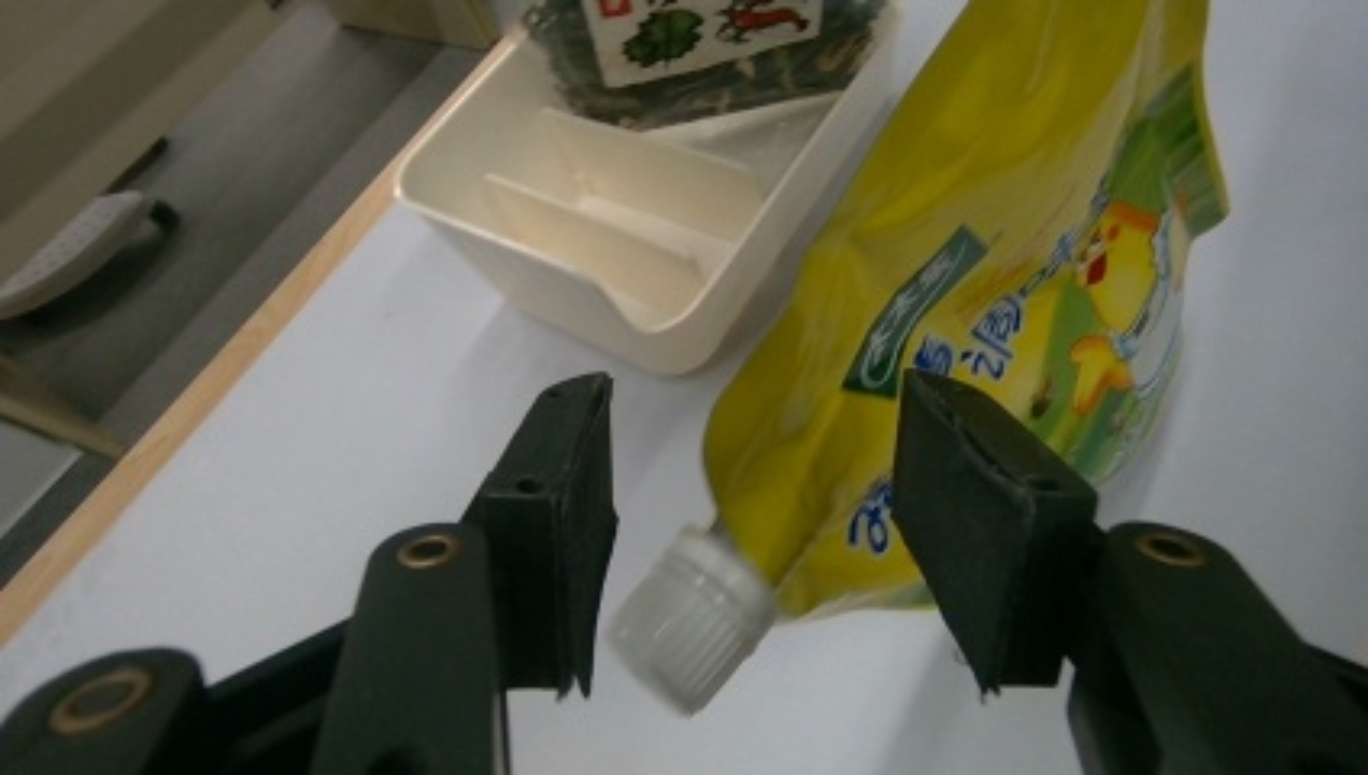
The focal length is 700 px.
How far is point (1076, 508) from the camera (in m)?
0.068
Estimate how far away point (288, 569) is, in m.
0.327
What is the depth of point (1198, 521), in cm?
24.1
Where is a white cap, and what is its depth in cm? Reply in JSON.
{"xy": [695, 618], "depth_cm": 10.2}
